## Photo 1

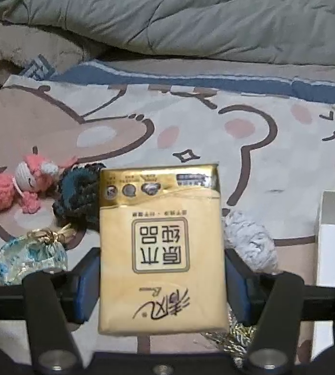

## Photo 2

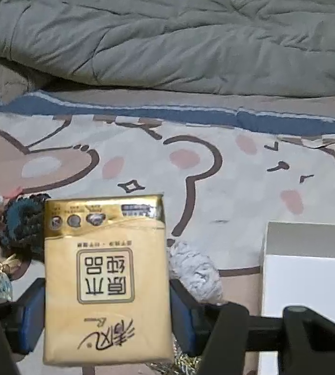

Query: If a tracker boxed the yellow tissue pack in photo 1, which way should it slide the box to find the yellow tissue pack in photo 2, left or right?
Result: Left.
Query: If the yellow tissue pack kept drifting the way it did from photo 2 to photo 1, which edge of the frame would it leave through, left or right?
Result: Right.
